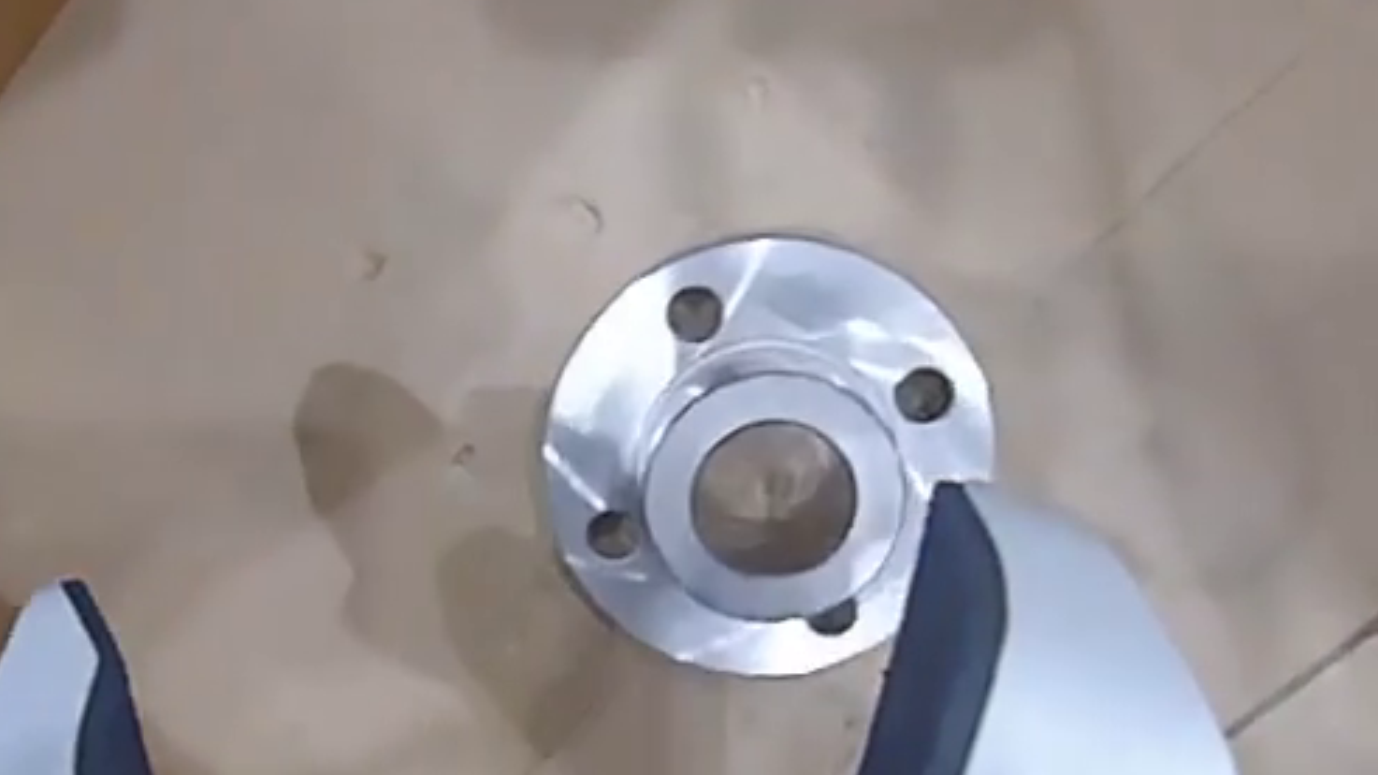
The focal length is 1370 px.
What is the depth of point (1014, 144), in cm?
16.8
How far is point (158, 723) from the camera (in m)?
0.198
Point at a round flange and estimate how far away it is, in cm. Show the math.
Pixel: (761, 419)
Edges: (642, 638), (873, 263)
Size in the image = √((873 − 642)² + (638 − 263)²) = 440 px
Real size ≈ 5.7 cm
Depth = focal length × real size ÷ size in the image = 1370 × 5.7 ÷ 440 = 17.7 cm
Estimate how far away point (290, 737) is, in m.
0.197
